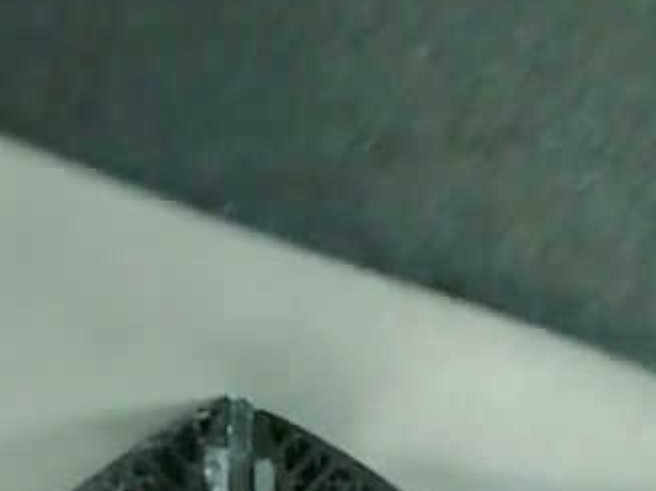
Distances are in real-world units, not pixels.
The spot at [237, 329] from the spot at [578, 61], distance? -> Approximately 6.3 centimeters
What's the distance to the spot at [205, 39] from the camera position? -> Approximately 13.3 centimeters
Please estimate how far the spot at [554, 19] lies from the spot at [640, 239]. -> Approximately 3.5 centimeters
